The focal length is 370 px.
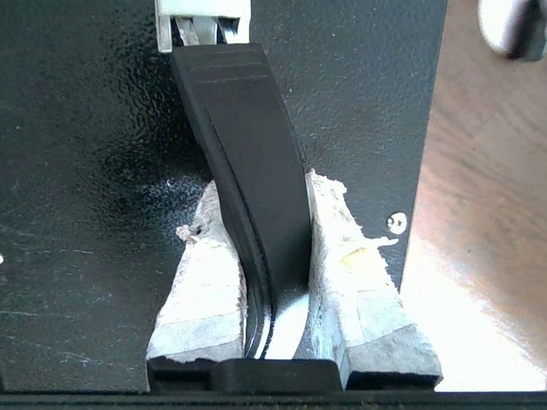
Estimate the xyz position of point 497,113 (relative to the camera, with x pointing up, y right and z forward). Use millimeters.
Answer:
(116, 279, 492)

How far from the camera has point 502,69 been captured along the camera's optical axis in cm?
47.7

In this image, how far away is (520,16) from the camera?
1.471 feet

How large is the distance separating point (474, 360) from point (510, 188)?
0.859ft

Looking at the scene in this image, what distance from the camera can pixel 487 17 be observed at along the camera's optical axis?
0.454 meters

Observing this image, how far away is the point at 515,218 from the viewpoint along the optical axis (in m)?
0.536

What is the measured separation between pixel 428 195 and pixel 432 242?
67 mm

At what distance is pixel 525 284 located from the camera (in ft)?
1.855

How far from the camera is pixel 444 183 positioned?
1.643 ft

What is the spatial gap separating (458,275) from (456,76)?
268 mm

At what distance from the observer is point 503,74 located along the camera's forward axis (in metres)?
0.479

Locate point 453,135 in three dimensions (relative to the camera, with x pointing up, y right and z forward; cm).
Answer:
(8.7, 22.5, 48.8)

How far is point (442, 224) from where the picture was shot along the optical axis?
1.683 feet

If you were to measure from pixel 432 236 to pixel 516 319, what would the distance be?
0.204 metres

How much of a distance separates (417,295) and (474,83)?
286 mm

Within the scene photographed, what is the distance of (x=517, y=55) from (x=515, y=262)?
279 mm

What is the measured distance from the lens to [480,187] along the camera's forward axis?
0.513m

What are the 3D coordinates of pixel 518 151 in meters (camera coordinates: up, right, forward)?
(0.070, 0.317, 0.512)
